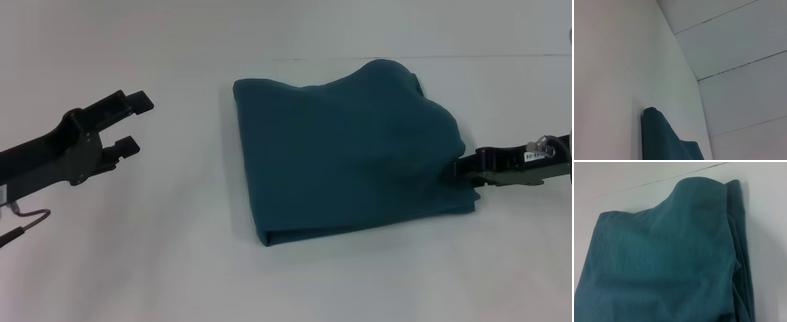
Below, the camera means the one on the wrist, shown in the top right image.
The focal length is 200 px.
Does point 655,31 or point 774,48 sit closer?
point 655,31

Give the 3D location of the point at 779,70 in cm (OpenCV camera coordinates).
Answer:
(52.4, -5.3, 105.7)

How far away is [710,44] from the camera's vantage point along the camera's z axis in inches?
40.52

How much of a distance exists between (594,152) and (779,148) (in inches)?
32.65

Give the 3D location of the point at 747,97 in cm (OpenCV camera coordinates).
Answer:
(35.3, 8.2, 104.5)

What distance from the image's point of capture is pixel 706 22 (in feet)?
3.088

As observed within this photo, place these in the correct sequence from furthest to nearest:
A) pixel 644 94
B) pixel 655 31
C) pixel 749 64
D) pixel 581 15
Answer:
pixel 749 64 → pixel 655 31 → pixel 644 94 → pixel 581 15

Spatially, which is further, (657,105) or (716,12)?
(716,12)

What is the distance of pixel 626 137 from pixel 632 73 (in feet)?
0.451

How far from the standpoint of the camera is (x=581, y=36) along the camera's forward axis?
0.948ft

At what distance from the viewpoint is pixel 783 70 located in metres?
1.051

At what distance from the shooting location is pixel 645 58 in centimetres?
50.0

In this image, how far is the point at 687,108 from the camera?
0.748 metres

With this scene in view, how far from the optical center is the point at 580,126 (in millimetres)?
233

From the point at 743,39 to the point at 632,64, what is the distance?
29.95 inches

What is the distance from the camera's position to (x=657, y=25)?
0.726 metres

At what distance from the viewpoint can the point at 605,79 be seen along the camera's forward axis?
1.013ft

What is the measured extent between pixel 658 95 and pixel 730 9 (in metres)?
0.603

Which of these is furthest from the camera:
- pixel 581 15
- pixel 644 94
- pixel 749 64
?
pixel 749 64

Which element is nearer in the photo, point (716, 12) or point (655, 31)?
point (655, 31)

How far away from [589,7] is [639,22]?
0.222m

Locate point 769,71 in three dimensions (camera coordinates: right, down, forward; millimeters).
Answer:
(481, -49, 1075)

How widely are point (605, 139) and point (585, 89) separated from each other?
0.070 m
